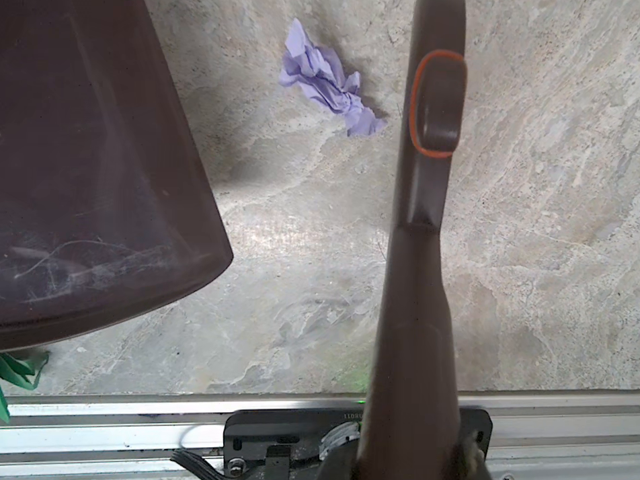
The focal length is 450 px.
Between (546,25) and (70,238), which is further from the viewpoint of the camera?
(546,25)

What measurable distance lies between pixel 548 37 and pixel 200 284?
230 mm

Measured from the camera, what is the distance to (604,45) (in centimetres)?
24.2

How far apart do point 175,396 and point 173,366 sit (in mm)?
24

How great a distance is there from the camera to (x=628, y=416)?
1.138ft

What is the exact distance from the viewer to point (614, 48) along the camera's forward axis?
0.795 feet

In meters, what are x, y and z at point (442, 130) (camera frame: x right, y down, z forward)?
(0.037, -0.030, 0.128)

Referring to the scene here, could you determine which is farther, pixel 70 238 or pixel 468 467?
pixel 70 238

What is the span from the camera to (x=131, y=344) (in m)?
0.323

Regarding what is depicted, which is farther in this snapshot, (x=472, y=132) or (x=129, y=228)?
(x=472, y=132)

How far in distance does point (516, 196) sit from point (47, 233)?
252 millimetres

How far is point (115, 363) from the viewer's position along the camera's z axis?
1.077 feet

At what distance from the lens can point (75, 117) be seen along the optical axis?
7.77 inches

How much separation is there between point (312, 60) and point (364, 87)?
3.5cm

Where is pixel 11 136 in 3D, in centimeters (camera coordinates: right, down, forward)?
(-11.7, -3.9, 19.8)

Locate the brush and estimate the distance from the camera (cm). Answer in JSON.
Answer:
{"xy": [433, 144], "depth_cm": 13.2}

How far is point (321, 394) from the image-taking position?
34.0cm

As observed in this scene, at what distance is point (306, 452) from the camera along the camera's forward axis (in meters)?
0.342
